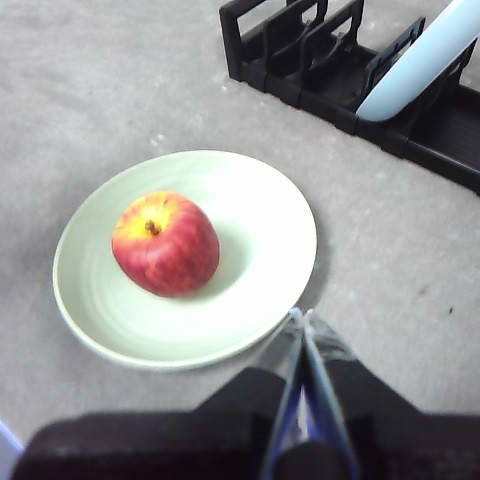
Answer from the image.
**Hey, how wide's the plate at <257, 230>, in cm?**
Roughly 19.7 cm.

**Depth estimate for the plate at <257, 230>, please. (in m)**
Roughly 0.389 m.

